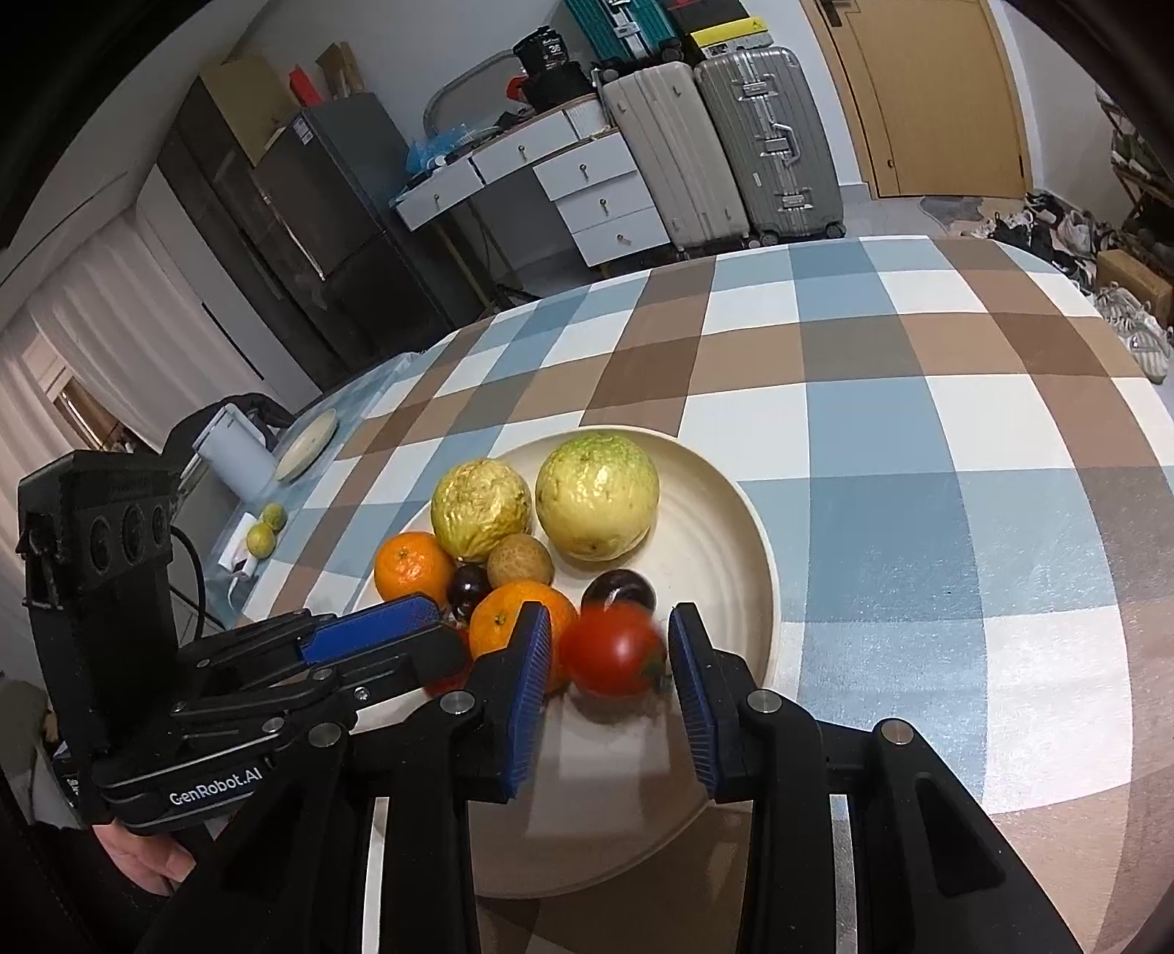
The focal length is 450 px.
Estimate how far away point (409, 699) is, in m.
0.18
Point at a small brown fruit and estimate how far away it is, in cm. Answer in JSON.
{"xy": [519, 558], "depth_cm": 17.8}
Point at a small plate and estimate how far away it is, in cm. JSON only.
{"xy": [315, 435], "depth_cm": 79.8}
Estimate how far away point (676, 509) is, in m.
0.18
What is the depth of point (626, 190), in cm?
137.3
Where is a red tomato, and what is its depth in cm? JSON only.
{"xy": [613, 650], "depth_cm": 11.1}
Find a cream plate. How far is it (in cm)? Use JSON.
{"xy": [613, 787], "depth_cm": 12.8}
